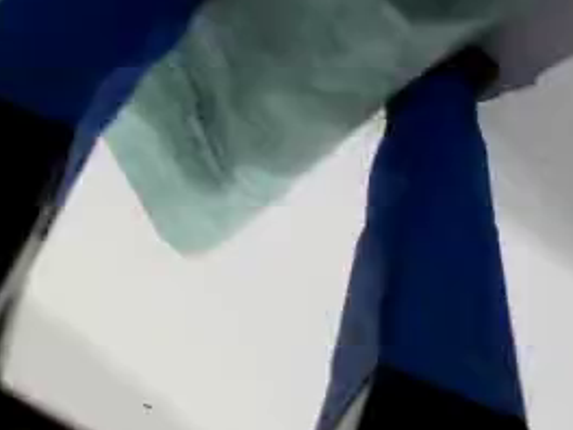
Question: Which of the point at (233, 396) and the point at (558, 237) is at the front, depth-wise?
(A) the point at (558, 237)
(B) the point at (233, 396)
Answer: (A)

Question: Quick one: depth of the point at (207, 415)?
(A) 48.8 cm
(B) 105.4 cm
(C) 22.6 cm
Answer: (C)

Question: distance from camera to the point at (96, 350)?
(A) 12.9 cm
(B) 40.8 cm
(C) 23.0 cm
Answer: (C)

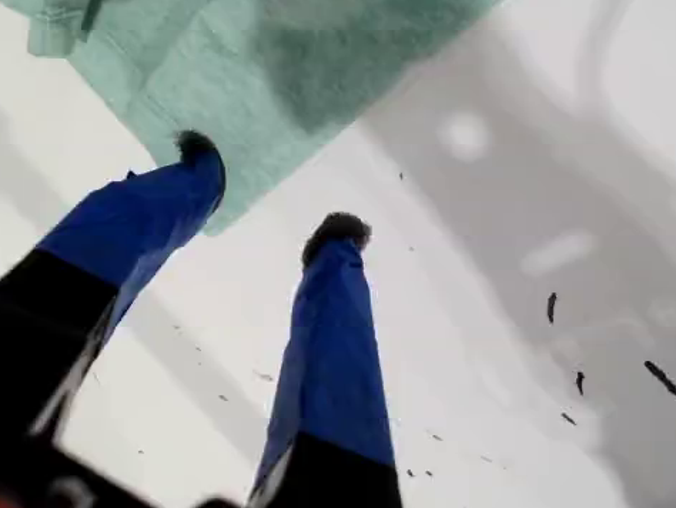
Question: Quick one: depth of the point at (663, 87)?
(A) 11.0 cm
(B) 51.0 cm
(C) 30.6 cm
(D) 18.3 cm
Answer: (D)

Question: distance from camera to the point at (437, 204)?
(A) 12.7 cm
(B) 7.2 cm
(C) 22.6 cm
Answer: (C)

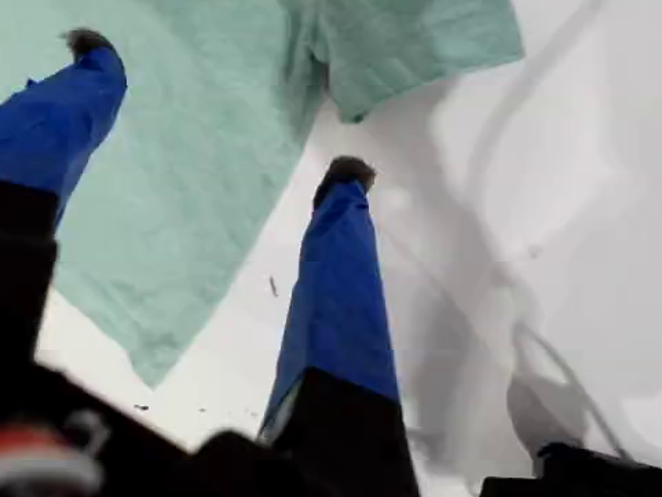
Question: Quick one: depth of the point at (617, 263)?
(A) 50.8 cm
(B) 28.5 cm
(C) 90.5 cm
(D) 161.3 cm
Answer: (B)

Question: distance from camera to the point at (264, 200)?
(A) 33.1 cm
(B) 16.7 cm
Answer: (A)

